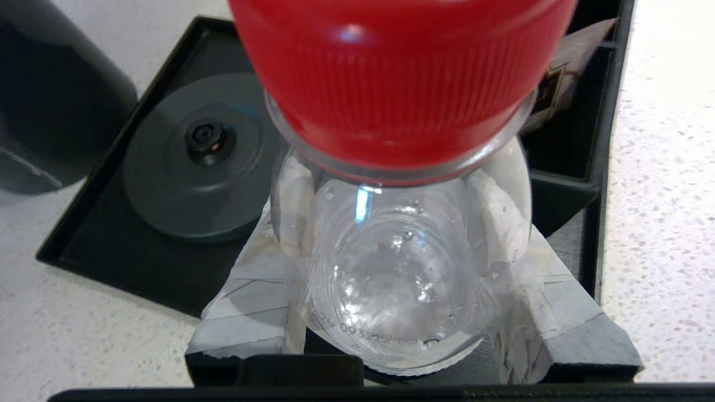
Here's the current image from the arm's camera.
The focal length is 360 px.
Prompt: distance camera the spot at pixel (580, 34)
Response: 18.2 centimetres

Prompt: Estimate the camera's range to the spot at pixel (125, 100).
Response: 28.4 centimetres

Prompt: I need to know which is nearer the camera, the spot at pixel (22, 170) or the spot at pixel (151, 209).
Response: The spot at pixel (151, 209)

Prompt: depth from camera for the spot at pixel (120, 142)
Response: 26.1 centimetres

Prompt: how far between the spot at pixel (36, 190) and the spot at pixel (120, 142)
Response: 6.9 centimetres

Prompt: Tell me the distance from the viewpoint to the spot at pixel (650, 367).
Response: 18.1 centimetres

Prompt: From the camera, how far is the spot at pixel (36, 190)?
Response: 25.8 centimetres

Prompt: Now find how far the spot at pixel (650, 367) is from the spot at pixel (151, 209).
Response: 29.6 centimetres

